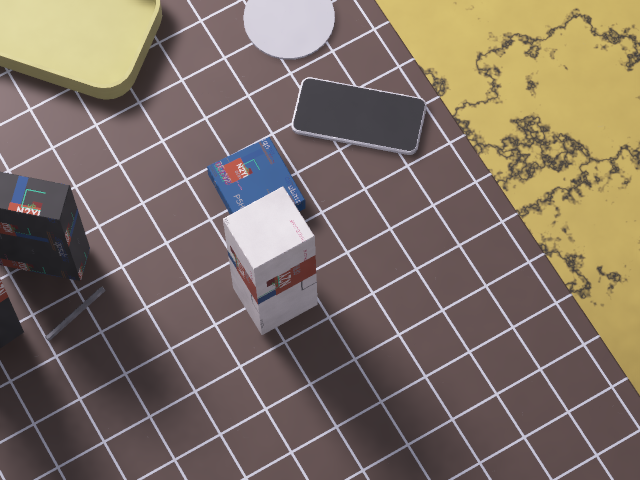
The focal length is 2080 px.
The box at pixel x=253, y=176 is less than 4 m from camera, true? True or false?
True
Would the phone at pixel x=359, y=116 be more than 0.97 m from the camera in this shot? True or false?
True
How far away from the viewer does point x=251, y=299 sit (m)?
2.18 m
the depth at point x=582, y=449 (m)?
2.20 m
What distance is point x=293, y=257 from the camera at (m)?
2.09 m
